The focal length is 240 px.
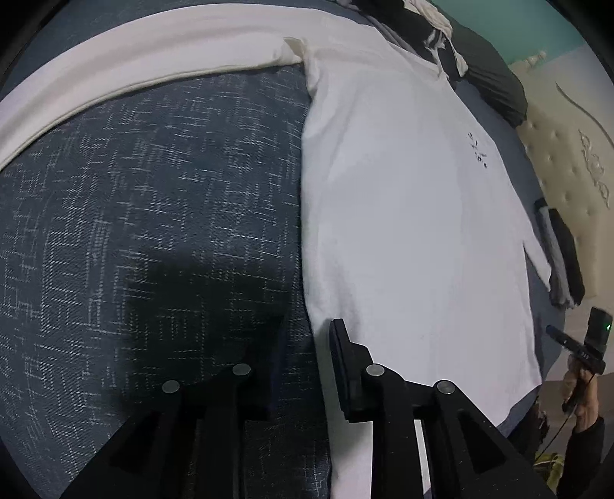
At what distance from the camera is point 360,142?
15.4 cm

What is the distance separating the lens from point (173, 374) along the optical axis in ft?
0.277

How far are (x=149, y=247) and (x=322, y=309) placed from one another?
9.0cm

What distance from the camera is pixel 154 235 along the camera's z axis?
93 millimetres

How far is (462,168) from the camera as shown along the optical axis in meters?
0.239

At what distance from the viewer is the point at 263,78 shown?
0.132 m

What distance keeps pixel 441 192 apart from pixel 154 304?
241mm

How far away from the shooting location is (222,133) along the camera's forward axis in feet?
0.374

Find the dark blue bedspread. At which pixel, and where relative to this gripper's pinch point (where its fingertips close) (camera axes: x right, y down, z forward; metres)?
(153, 214), offset (-0.073, -0.056, -0.037)

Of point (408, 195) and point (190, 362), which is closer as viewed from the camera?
point (190, 362)

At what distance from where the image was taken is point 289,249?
0.121m

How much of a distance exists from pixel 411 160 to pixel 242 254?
166mm

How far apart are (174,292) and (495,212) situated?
1.284ft

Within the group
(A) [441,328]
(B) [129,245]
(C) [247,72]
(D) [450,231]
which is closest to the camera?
(B) [129,245]

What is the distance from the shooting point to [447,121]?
0.846ft

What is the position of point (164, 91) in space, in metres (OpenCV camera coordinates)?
(-0.088, -0.103, 0.097)

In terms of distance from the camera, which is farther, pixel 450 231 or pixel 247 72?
pixel 450 231

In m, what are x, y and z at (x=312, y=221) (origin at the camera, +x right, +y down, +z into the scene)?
(0.002, -0.021, 0.125)
